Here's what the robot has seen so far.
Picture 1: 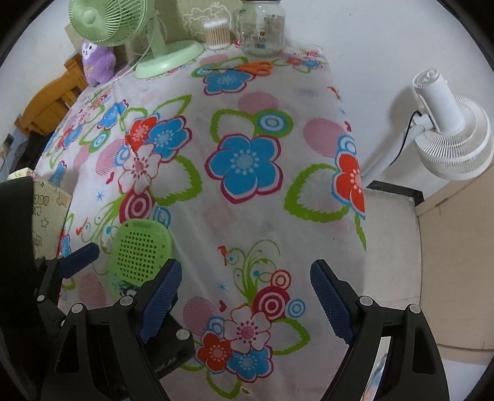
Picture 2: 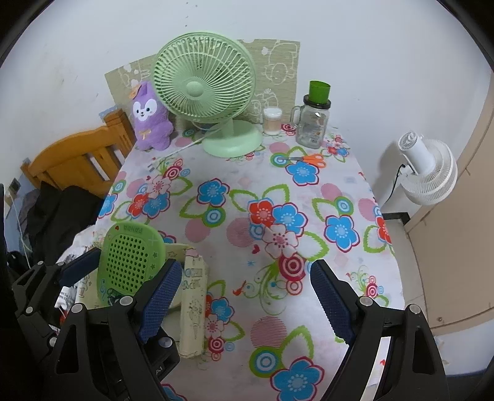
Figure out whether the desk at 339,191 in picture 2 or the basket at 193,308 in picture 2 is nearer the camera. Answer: basket
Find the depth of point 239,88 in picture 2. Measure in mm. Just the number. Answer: 293
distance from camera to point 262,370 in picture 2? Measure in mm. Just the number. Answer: 216
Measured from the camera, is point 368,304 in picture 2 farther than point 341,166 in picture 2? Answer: No.
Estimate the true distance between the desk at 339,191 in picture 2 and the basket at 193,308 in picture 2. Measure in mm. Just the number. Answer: 379
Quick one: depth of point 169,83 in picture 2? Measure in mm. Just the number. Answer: 278
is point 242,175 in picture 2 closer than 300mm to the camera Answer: No.
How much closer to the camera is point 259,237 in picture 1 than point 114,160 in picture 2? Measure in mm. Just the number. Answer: 470
